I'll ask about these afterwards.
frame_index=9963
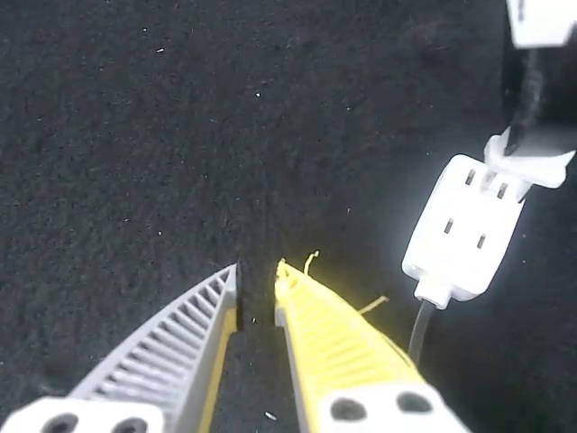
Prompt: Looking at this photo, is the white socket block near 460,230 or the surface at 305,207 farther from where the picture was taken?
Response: The surface at 305,207.

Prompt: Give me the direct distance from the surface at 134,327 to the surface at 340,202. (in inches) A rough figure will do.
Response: Roughly 4 inches.

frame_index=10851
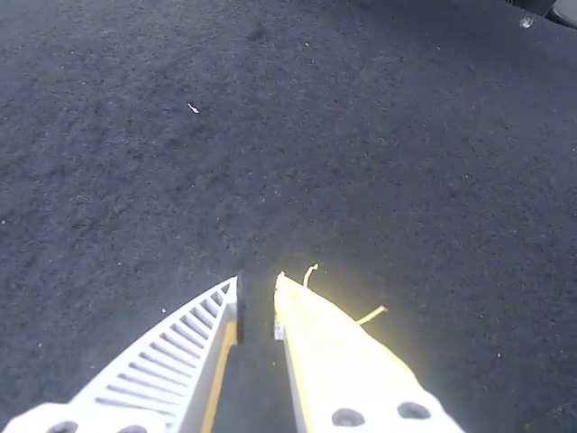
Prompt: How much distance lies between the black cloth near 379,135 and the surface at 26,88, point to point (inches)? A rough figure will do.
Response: Roughly 9 inches.

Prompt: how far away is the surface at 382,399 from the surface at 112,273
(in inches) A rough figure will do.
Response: Roughly 6 inches.

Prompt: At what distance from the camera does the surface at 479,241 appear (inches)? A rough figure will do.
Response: Roughly 9 inches.

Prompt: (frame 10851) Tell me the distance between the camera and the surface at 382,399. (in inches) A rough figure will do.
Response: Roughly 3 inches.

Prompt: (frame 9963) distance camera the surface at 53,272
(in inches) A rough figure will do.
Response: Roughly 7 inches.

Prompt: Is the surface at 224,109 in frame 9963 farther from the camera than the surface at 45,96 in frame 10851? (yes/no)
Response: No.

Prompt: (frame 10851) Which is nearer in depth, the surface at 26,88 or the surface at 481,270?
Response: The surface at 481,270.

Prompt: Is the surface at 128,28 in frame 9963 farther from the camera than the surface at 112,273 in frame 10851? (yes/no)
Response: Yes.

